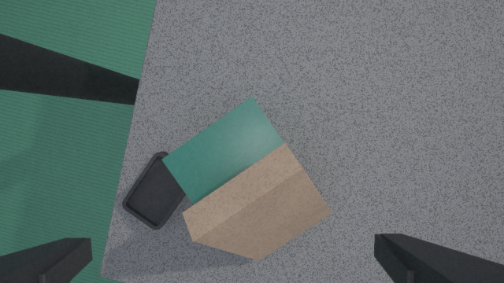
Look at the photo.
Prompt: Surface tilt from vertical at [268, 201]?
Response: about 36 degrees

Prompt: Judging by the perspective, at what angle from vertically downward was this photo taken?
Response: about 5 degrees

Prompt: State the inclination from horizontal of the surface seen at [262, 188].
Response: about 35 degrees

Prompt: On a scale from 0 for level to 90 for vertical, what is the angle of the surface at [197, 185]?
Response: about 0 degrees

